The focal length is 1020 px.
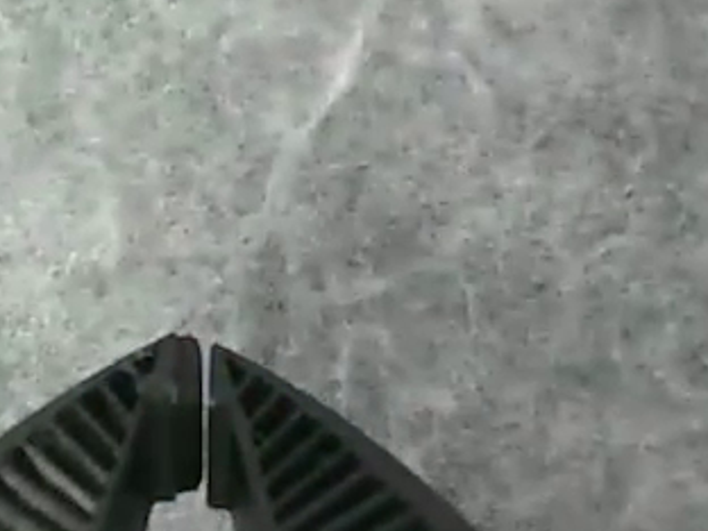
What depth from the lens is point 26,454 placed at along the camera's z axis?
4.16 inches

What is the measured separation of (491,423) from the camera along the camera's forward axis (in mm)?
136

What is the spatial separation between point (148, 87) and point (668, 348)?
0.08 m

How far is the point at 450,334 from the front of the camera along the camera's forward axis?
0.14 m

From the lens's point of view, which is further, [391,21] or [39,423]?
[391,21]

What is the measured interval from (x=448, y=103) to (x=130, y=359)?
0.05m

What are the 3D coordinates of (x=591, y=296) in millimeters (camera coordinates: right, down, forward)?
(31, 4, 136)

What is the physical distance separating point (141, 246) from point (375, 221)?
0.106 ft

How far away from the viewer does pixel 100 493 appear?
0.10 metres

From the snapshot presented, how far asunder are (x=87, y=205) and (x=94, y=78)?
0.059 feet

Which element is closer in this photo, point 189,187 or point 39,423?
point 39,423

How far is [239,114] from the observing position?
0.14m

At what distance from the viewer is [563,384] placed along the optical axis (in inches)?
5.36

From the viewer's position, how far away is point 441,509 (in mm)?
101

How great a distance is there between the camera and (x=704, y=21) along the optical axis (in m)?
0.14

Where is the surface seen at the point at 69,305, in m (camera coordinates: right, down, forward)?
(-0.039, 0.006, 0.140)

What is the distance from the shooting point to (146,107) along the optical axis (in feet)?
0.46

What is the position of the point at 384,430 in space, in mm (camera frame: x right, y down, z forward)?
(4, 22, 137)

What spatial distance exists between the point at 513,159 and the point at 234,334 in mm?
44

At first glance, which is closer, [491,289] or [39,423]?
[39,423]

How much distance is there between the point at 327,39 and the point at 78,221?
4.3 cm
